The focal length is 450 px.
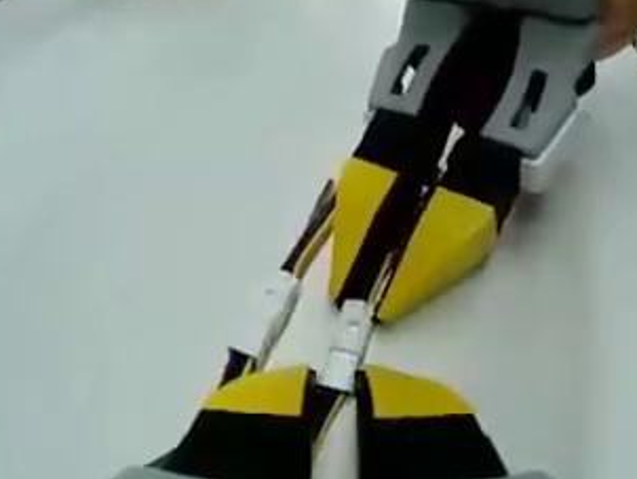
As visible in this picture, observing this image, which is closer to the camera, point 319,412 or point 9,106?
point 319,412

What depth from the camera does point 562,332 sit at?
138 millimetres

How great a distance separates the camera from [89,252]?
17.8cm

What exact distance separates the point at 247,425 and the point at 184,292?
84 millimetres

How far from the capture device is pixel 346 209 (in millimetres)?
159

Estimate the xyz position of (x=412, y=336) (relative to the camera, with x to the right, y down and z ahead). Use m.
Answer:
(0.031, 0.033, 0.145)

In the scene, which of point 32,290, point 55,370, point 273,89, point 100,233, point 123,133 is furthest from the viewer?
point 273,89

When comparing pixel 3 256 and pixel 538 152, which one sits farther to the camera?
pixel 3 256

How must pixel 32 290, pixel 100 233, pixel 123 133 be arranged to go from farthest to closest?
1. pixel 123 133
2. pixel 100 233
3. pixel 32 290

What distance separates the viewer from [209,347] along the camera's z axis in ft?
0.479

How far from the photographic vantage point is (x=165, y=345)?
147mm

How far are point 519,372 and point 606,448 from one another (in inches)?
1.60

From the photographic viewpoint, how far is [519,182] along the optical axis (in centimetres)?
14.2

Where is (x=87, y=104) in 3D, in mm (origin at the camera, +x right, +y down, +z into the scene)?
(-168, -90, 280)

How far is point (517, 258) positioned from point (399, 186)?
0.057m

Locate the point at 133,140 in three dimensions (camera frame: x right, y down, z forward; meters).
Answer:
(-0.109, -0.054, 0.241)

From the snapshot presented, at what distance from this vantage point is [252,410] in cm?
9.5

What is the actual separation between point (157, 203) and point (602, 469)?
206mm

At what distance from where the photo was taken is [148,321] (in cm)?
15.4

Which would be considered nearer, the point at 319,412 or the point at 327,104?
the point at 319,412

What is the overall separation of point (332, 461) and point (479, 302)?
7.6 centimetres

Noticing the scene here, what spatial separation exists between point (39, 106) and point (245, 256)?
0.244 metres

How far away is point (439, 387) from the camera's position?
103 millimetres
